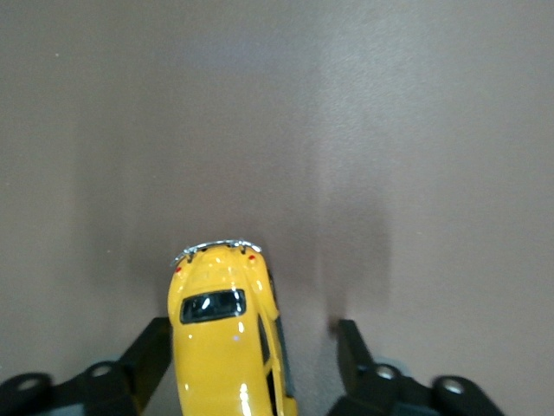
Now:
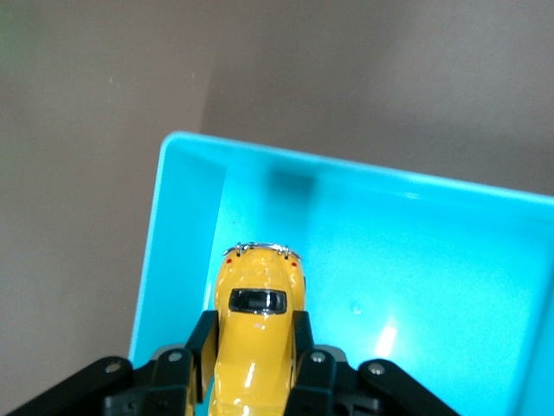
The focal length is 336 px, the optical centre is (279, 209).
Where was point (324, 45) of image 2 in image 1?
[53, 328]
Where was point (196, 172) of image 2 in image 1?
out of view
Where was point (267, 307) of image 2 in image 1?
moved
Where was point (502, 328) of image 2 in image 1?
out of view
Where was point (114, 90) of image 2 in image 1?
out of view
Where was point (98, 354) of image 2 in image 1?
out of view
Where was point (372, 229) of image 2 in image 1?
out of view
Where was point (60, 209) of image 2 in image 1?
out of view
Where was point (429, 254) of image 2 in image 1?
out of view
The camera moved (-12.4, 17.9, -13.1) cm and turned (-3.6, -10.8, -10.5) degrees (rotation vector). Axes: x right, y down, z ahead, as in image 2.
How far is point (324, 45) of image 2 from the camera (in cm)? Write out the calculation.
Match in image 1: (53, 328)
Lens distortion: small
Without the rotation = (53, 328) rotated by (3.6, 10.8, 10.5) degrees = (124, 262)
Disparity in y = 262 − 45 = 217 px
Pixels from centre = 262 − 209 = 53 px
Depth = (focal length × move down − pixels from centre × move ahead) ÷ disparity = (336 × 17.9 − 53 × (-13.1)) ÷ 217 = (6014.4 − (-694.3)) ÷ 217 = 6708.7 ÷ 217 = 30.9 cm
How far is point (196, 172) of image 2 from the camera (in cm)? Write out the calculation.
Match in image 1: out of view, so can't triangulate
Estimated depth ≈ 28.2 cm
